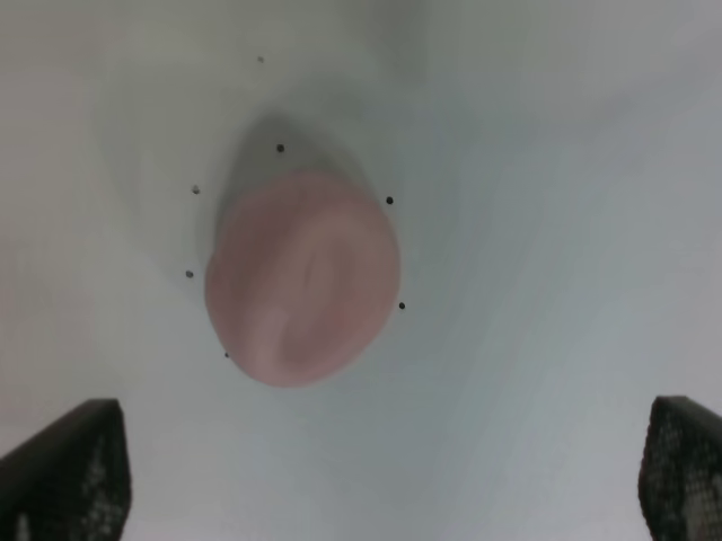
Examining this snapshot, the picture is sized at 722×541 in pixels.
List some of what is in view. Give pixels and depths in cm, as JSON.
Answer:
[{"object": "peach", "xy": [301, 291], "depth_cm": 20.8}]

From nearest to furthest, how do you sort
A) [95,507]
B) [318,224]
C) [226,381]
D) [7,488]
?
[7,488] < [95,507] < [318,224] < [226,381]

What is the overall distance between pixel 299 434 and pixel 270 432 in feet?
0.037

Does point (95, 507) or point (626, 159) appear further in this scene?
point (626, 159)

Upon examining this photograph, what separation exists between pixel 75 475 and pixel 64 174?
16.2cm

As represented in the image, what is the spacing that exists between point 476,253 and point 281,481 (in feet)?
0.386

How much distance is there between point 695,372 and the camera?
25.4cm

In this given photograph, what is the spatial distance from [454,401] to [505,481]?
0.128ft

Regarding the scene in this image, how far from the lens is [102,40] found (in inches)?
9.16

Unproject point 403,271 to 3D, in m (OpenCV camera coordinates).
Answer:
(0.014, 0.000, 0.247)

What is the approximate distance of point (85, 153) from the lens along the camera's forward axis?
0.791ft

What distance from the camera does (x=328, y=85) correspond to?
233 mm

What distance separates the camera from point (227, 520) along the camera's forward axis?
0.904ft

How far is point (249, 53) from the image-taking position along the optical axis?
0.232 m

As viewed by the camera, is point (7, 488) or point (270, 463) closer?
point (7, 488)

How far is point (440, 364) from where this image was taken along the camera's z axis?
0.841 ft

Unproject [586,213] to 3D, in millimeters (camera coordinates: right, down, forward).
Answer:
(78, -20, 241)

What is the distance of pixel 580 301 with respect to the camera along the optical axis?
249mm
